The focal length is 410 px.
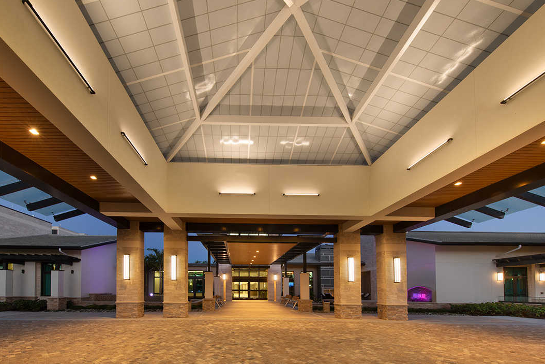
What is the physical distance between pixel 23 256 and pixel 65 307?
4371 mm

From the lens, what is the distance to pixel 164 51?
9.21 meters

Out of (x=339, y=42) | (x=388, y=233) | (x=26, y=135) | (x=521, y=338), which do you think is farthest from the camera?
(x=388, y=233)

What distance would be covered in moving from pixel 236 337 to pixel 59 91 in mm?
9758

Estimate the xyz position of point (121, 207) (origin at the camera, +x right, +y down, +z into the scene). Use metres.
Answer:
(-5.68, 0.97, 15.43)

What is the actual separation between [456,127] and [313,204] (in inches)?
290

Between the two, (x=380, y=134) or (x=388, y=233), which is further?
(x=388, y=233)

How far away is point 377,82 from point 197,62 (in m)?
4.76

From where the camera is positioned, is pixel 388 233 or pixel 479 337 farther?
pixel 388 233

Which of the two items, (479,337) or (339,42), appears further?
(479,337)

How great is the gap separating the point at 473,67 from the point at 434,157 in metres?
2.42

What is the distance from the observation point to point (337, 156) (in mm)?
15605

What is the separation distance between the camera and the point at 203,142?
576 inches

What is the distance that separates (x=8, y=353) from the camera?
10.3m

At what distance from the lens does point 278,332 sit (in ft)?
47.2

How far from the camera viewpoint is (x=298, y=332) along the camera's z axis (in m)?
14.5

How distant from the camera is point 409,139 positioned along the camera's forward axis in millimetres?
12007

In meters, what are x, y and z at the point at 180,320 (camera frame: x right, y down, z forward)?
(-4.10, 6.16, 18.25)

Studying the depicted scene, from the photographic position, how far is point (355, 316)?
64.9 ft

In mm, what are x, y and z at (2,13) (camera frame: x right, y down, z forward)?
(-2946, -1840, 4461)

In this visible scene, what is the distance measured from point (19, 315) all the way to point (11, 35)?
20715 millimetres

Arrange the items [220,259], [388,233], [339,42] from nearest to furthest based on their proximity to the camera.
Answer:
[339,42] → [388,233] → [220,259]

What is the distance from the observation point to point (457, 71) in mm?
9396
